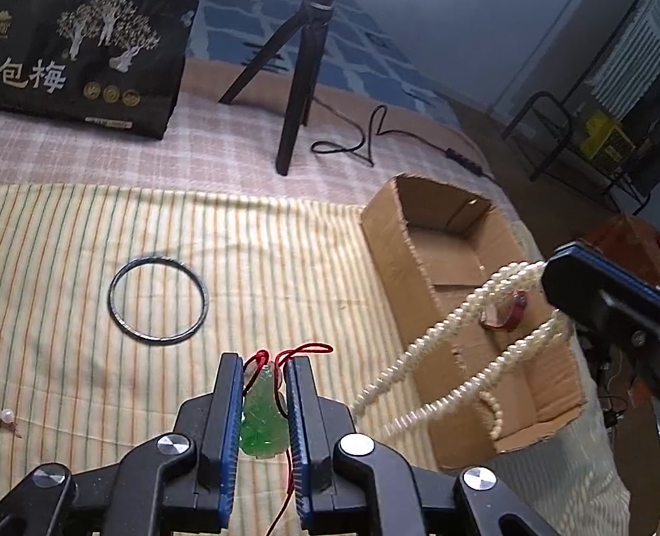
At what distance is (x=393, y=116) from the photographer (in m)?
0.61

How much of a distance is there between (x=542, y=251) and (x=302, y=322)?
54.80 inches

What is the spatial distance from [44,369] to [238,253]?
6.82 inches

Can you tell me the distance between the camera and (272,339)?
0.29 meters

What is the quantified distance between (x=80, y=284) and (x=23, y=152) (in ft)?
0.50

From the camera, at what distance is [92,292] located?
0.789ft

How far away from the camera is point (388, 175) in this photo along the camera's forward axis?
0.49 m

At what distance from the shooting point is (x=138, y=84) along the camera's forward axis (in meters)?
0.30

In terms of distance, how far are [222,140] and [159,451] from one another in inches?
14.66

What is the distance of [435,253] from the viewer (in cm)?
42.7

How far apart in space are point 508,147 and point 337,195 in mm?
1840

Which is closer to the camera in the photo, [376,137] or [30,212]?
[30,212]

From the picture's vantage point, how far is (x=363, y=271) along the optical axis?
0.37 metres

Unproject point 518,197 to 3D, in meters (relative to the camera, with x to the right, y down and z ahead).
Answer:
(0.815, -0.291, 1.574)

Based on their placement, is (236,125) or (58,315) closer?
(58,315)

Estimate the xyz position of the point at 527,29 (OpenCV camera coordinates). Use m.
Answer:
(1.090, -1.211, 1.651)

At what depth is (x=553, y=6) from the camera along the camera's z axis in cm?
153.0

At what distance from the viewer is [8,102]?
27.4cm

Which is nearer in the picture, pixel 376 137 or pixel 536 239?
pixel 376 137

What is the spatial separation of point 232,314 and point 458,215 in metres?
0.29

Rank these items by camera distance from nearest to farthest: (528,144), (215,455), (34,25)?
(215,455), (34,25), (528,144)

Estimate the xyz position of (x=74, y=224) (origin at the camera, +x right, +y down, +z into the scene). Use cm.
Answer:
(-19.0, -3.3, 25.8)

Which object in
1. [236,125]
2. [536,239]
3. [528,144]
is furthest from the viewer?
[528,144]
